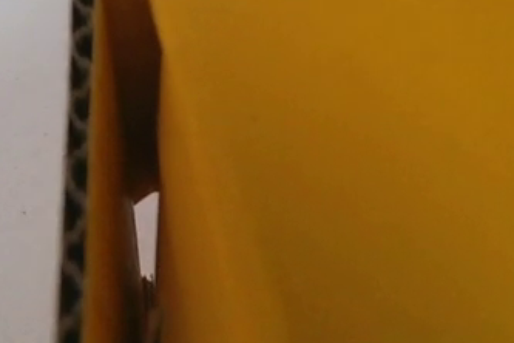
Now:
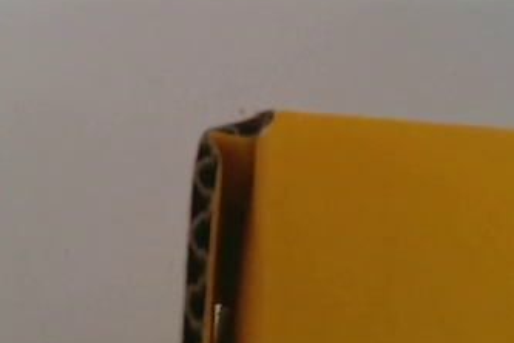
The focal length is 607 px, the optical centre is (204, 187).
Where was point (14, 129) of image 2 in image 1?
out of view
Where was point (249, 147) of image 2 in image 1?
moved
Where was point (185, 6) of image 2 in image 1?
out of view
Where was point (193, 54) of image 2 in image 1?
out of view
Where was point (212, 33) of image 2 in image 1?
[2, 91]
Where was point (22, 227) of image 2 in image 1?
out of view
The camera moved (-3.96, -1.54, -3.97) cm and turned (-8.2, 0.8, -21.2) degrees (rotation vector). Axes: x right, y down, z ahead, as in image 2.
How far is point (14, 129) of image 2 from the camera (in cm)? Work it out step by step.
In image 1: out of view, so can't triangulate
Estimated depth ≈ 16.4 cm
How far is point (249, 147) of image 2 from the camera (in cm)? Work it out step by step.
In image 1: it moved, so can't triangulate
Estimated depth ≈ 6.4 cm
